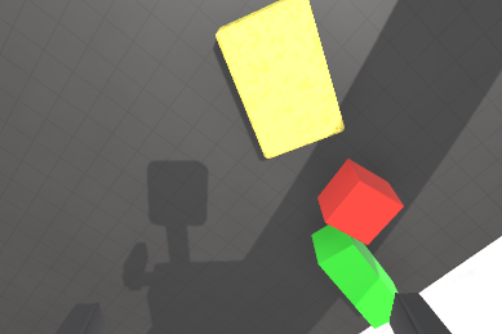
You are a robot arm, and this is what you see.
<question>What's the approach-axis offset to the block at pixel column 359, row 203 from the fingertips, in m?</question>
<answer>around 0.172 metres</answer>
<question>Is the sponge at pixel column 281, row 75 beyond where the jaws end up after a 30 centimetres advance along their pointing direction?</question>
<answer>nope</answer>
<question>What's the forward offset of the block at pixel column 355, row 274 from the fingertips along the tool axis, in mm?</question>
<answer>around 173 millimetres</answer>
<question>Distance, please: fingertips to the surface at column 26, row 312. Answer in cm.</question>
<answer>around 40.3 centimetres</answer>
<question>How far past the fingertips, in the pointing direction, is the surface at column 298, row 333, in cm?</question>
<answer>around 22.3 centimetres</answer>
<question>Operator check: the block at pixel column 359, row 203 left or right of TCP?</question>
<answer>right</answer>
